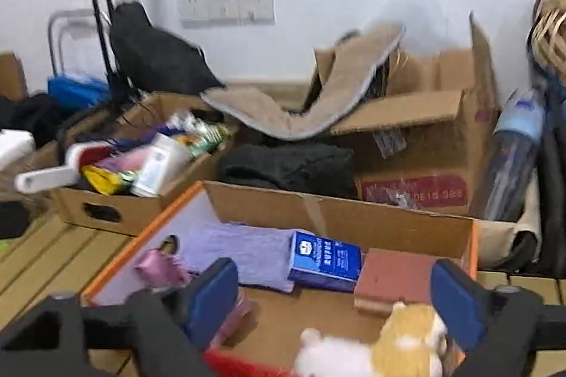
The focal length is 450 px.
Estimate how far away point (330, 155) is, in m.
0.527
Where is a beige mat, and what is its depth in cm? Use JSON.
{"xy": [321, 105], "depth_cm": 62.1}
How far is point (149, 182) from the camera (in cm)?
50.8
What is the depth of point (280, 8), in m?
0.966
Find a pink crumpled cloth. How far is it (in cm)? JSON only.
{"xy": [156, 266], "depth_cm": 38.5}
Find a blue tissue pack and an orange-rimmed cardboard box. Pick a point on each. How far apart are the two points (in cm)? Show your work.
Blue tissue pack: pixel (325, 259), depth ≈ 44.3 cm
Orange-rimmed cardboard box: pixel (472, 239), depth ≈ 41.0 cm
Gap in the image plane ≈ 14.2 cm
Depth gap = 44.3 − 41.0 = 3.3 cm
Straight-line distance = √(gap in the image plane² + depth gap²) = √(14.2² + 3.3²) = 14.6 cm
